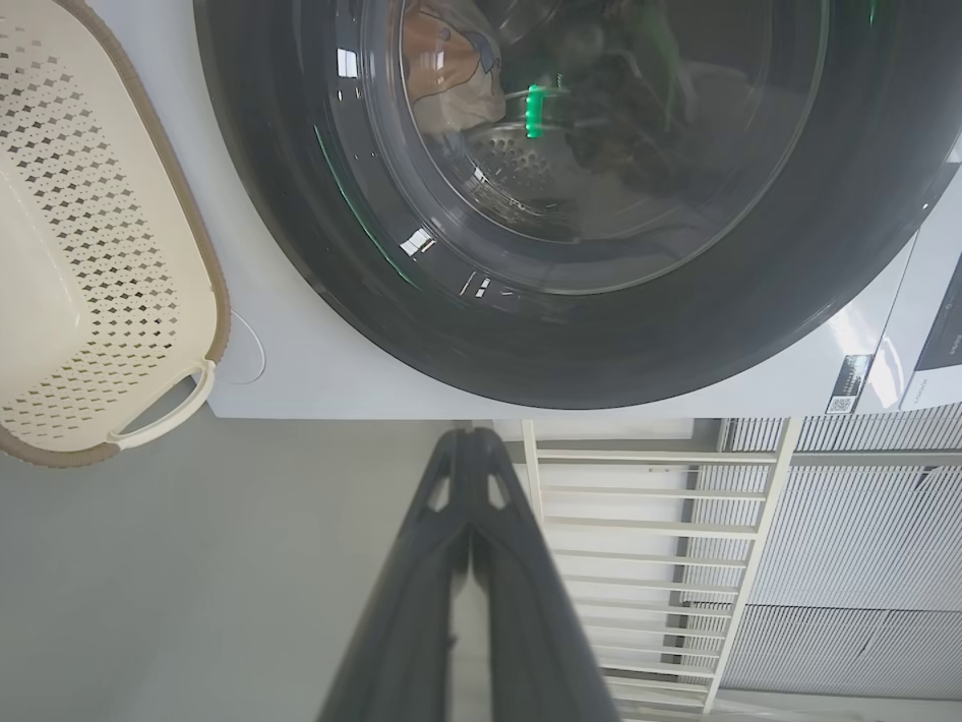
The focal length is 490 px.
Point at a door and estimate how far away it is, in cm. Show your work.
Location: (291, 202)
Endpoints: (254, 204), (932, 204)
Apparent size = 932 - 254 = 678 px
True size: about 43.6 cm
Depth = focal length * true size / apparent size = 490 * 43.6 / 678 = 31.5 cm
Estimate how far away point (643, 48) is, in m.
0.317
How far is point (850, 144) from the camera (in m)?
0.285
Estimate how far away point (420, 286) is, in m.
0.375
